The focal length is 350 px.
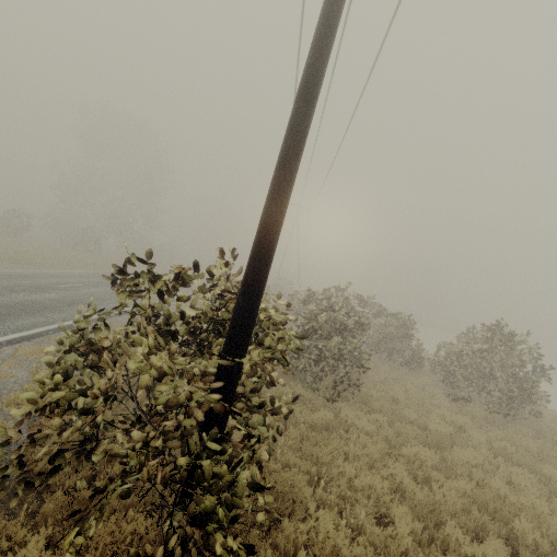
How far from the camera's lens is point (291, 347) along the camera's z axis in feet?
14.7

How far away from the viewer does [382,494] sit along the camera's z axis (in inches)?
247

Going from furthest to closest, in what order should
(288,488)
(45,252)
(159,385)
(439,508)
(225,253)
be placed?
(45,252) > (439,508) > (288,488) > (225,253) > (159,385)

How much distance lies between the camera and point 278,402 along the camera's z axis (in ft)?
14.9

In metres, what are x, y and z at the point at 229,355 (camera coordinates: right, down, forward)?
(-0.51, 0.80, 3.78)

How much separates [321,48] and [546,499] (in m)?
10.6

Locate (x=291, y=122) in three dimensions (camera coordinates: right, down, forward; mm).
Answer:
(147, -1718, 3733)

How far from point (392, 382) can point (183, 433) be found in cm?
1234

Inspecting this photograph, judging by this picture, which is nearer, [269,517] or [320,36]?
[320,36]

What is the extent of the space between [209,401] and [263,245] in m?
1.60

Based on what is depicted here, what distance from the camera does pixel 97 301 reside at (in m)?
16.1

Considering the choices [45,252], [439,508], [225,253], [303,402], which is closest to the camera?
[225,253]

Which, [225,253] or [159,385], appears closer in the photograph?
[159,385]

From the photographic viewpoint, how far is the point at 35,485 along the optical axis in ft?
14.6

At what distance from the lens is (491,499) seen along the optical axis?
6.45 meters

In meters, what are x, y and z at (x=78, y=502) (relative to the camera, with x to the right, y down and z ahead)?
(-2.48, 2.78, 4.66)

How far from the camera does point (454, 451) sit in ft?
30.2

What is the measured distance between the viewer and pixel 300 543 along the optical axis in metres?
5.08

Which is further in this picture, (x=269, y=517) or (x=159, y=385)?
(x=269, y=517)

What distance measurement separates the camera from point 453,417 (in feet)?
36.9
